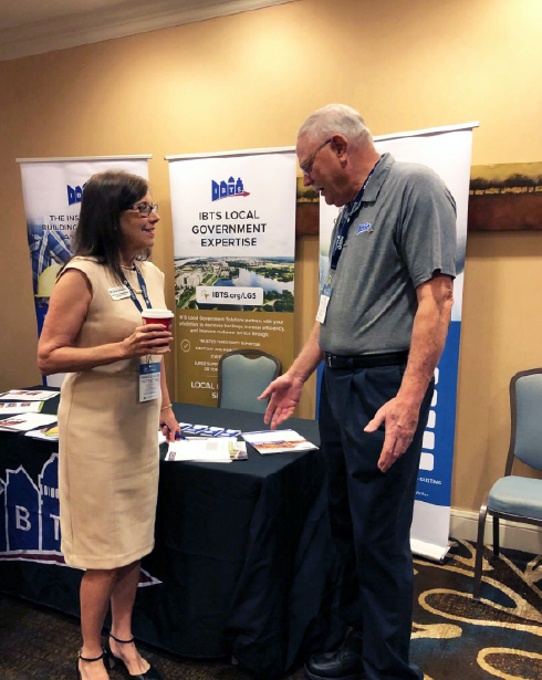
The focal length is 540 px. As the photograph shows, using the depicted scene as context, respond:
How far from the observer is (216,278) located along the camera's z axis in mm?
3549

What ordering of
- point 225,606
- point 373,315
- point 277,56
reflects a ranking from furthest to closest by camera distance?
1. point 277,56
2. point 225,606
3. point 373,315

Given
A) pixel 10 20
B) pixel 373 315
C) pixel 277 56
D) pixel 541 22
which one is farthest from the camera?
pixel 10 20

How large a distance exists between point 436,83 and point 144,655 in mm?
3023

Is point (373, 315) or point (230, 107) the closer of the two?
point (373, 315)

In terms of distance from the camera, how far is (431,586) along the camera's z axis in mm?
2479

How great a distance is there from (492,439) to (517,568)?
2.15 feet

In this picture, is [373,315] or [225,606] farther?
[225,606]

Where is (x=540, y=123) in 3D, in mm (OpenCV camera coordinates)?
(1352, -1089, 2732)

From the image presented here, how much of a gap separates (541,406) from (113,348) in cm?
214

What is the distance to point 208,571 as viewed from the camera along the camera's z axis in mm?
1772

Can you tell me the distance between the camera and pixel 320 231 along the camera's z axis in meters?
3.05

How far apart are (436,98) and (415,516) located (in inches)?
88.5

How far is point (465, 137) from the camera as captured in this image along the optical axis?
8.53ft

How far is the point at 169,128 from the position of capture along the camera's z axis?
3.81m

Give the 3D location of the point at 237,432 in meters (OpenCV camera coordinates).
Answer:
(-0.13, 0.36, 2.11)

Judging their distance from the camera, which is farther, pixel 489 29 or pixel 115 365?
pixel 489 29

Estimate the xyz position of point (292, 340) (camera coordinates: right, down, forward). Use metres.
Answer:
(0.13, 0.00, 3.40)

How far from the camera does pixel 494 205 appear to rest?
283 centimetres

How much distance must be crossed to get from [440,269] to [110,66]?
357cm

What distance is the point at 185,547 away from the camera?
5.91 feet

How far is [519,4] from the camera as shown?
2.72m

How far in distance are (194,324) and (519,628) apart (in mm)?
2476
